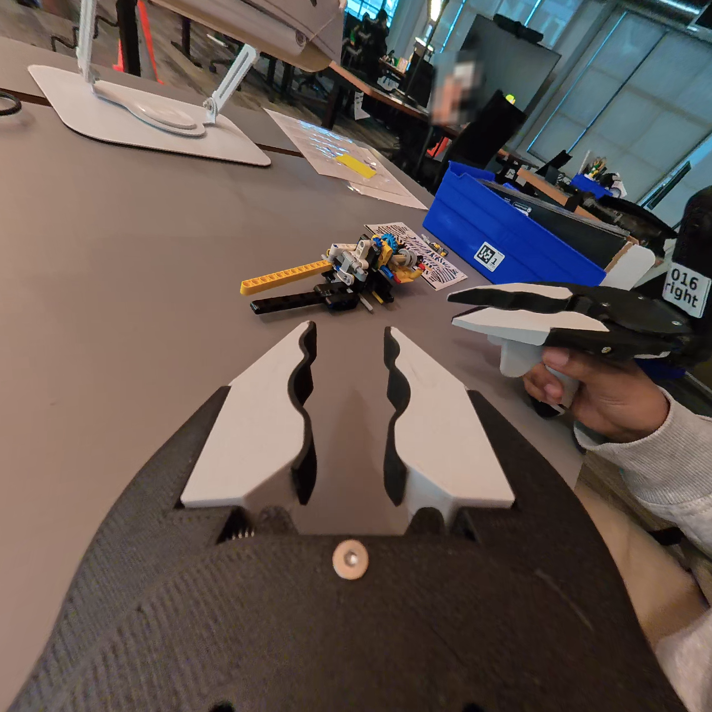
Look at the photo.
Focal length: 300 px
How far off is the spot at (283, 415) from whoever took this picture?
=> About 8.4cm
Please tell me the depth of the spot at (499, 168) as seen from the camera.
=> About 397.6cm
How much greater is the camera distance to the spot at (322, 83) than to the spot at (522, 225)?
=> About 418.5cm
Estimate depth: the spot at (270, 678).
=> About 3.9cm
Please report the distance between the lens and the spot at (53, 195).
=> About 22.7cm
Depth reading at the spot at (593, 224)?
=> About 41.9cm
